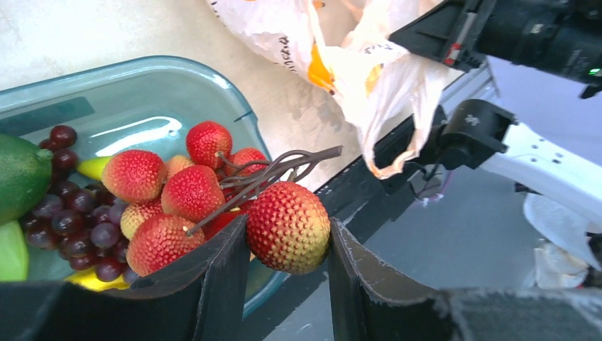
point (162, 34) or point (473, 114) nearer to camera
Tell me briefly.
Should be point (162, 34).
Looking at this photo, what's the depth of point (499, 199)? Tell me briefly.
664mm from the camera.
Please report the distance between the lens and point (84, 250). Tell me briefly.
About 245mm from the camera.
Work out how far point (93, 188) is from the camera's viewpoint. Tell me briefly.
About 271mm from the camera.
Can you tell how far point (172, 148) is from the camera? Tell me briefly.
Approximately 334mm.
